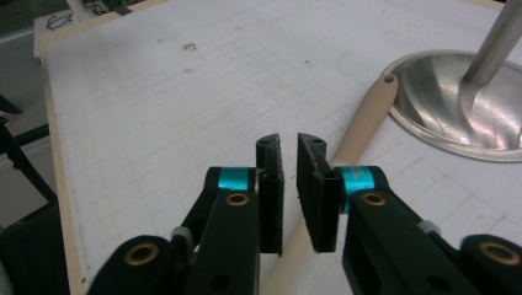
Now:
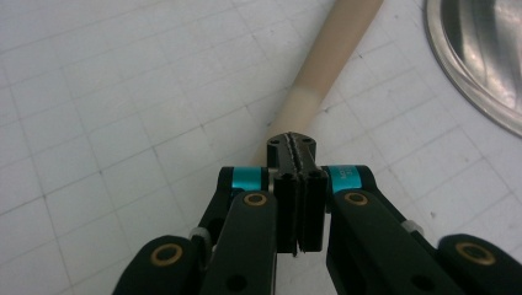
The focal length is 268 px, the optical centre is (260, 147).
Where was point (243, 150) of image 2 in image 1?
hidden
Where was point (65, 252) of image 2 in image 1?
hidden
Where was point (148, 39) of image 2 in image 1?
[210, 143]
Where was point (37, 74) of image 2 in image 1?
[149, 172]
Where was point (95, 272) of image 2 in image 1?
hidden
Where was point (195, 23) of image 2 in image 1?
[236, 130]
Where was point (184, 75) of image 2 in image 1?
[233, 159]
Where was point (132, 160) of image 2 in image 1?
hidden
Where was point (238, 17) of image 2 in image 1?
[261, 122]
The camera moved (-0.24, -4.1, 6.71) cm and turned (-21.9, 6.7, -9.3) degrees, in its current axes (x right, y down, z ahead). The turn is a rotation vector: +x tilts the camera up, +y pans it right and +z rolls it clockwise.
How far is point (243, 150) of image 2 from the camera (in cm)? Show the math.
Match in image 1: hidden, so can't triangulate
Estimated depth ≈ 12.5 cm
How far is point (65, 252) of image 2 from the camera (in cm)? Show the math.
Match in image 1: hidden, so can't triangulate
Estimated depth ≈ 10.6 cm
